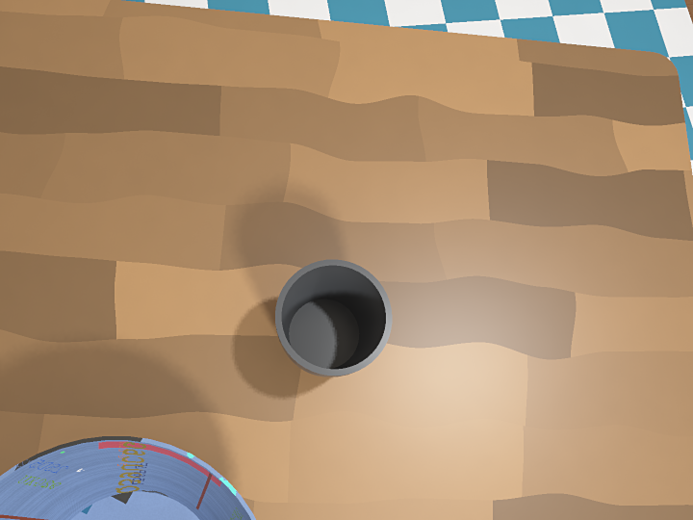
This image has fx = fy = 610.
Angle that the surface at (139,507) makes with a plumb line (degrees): 90
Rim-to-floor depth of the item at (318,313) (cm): 5.1
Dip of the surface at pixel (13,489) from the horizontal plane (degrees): 67
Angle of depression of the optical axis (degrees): 73
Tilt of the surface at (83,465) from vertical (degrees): 24
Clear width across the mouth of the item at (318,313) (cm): 4.6
